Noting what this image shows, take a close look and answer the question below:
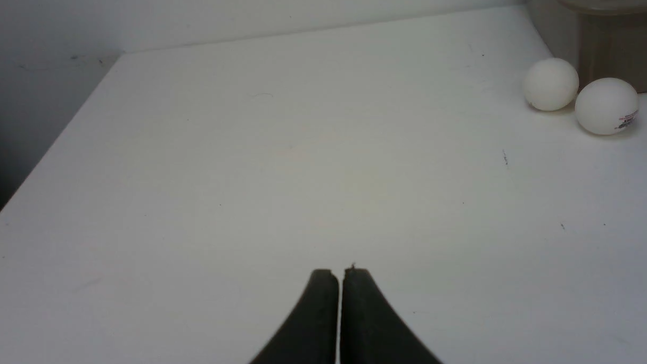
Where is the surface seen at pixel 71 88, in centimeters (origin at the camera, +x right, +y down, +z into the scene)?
(-32.3, -12.0, 62.5)

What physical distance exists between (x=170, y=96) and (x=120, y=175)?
0.12m

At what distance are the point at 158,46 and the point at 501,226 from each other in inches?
18.08

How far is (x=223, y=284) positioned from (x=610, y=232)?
0.791 feet

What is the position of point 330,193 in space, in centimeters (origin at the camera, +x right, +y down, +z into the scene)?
(0.6, 0.8, 35.3)

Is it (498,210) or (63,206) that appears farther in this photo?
(63,206)

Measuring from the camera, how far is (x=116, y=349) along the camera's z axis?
280 millimetres

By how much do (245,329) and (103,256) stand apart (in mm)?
128

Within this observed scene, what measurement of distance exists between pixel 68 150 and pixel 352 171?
0.873 ft

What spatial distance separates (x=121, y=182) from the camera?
1.305 ft

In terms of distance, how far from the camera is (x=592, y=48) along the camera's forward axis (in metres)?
0.36

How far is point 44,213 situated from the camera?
382 millimetres

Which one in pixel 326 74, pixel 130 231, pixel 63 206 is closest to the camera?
pixel 130 231

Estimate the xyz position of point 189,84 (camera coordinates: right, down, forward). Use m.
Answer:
(-0.140, -0.102, 0.507)

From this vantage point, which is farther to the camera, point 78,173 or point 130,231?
point 78,173

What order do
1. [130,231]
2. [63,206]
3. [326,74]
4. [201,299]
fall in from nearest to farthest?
[201,299] → [130,231] → [63,206] → [326,74]

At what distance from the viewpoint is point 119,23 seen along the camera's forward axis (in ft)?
1.85

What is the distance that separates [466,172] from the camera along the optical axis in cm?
35.0

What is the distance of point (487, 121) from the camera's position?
0.39m

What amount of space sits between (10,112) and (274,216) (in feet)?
1.66

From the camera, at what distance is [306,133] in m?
0.41

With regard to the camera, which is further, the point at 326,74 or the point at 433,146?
the point at 326,74

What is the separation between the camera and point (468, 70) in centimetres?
45.3
